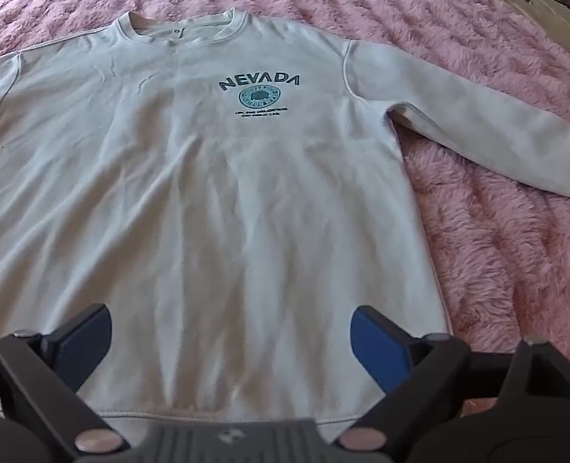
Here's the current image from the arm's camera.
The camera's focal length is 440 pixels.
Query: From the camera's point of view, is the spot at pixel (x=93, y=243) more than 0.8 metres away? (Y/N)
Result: N
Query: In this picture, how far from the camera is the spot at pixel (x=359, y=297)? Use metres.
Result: 0.335 metres
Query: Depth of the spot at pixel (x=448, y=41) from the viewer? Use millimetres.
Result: 603 millimetres
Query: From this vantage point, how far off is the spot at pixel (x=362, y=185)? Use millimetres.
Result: 409 millimetres
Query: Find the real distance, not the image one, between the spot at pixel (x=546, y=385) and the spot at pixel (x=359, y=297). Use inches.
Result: 10.1 inches
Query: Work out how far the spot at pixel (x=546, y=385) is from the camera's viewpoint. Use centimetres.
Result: 7.9 centimetres
